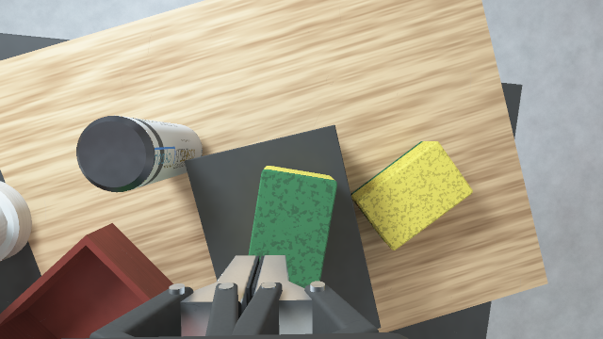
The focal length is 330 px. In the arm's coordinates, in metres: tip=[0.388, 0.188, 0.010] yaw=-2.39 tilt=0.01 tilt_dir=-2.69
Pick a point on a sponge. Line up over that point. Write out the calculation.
Sponge: at (294, 220)
Going straight down, the gripper lands at: (273, 216)
Error right in the picture: about 0.016 m
Error up in the picture: about -0.004 m
Picture right, in the arm's axes = (cos(yaw), sin(yaw)) = (cos(-2.39), sin(-2.39)) = (-0.731, -0.683)
Picture up, in the arm's axes = (-sin(yaw), cos(yaw)) = (0.683, -0.731)
Move = error right * picture right + error up * picture up = 0.016 * (-0.731, -0.683) + (-0.004) * (0.683, -0.731) = (-0.014, -0.008) m
Target = tip + move = (0.388, 0.188) + (-0.014, -0.008) = (0.374, 0.180) m
Distance to move = sqrt((-0.014)^2 + (-0.008)^2) = 0.016 m
Lined up to begin with (within 0.02 m)? 0.016 < 0.02, so yes
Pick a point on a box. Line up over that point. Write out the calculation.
Box: at (236, 201)
Going straight down, the gripper lands at: (273, 216)
Error right in the picture: about -0.032 m
Error up in the picture: about 0.005 m
Picture right, in the arm's axes = (cos(yaw), sin(yaw)) = (cos(-2.39), sin(-2.39)) = (-0.731, -0.683)
Picture up, in the arm's axes = (-sin(yaw), cos(yaw)) = (0.683, -0.731)
Move = error right * picture right + error up * picture up = -0.032 * (-0.731, -0.683) + 0.005 * (0.683, -0.731) = (0.027, 0.018) m
Target = tip + move = (0.388, 0.188) + (0.027, 0.018) = (0.415, 0.206) m
Distance to move = sqrt(0.027^2 + 0.018^2) = 0.032 m
Lined up to begin with (within 0.02 m)? 0.032 >= 0.02, so no
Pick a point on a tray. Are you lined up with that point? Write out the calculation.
Tray: at (85, 289)
Going straight down, the gripper lands at: (273, 216)
Error right in the picture: about -0.214 m
Error up in the picture: about -0.106 m
Picture right, in the arm's axes = (cos(yaw), sin(yaw)) = (cos(-2.39), sin(-2.39)) = (-0.731, -0.683)
Picture up, in the arm's axes = (-sin(yaw), cos(yaw)) = (0.683, -0.731)
Move = error right * picture right + error up * picture up = -0.214 * (-0.731, -0.683) + (-0.106) * (0.683, -0.731) = (0.084, 0.224) m
Target = tip + move = (0.388, 0.188) + (0.084, 0.224) = (0.472, 0.412) m
Distance to move = sqrt(0.084^2 + 0.224^2) = 0.239 m
Lined up (within 0.02 m)? 0.239 >= 0.02, so no
